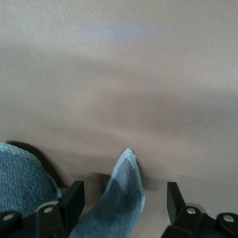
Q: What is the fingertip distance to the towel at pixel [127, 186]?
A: 0.7 cm
